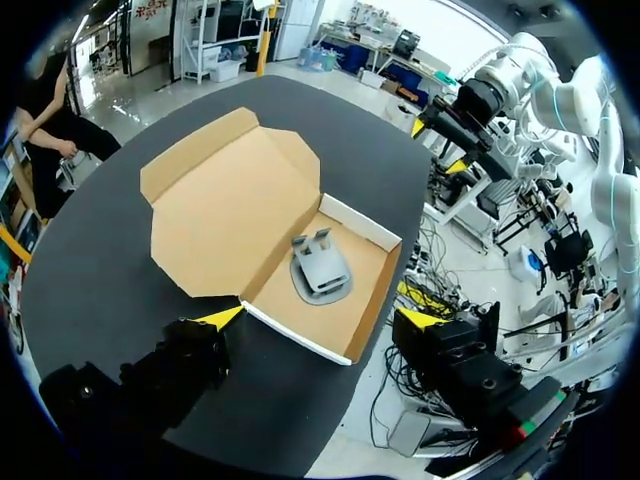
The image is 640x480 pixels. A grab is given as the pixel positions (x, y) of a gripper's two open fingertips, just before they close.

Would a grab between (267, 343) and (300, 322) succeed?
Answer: Yes

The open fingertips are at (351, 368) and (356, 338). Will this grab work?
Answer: No

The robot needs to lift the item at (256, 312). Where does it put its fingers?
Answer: [[286, 347], [298, 327]]

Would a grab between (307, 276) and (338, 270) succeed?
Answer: No

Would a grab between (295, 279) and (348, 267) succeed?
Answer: Yes

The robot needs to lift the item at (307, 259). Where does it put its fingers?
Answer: [[296, 284], [348, 262]]

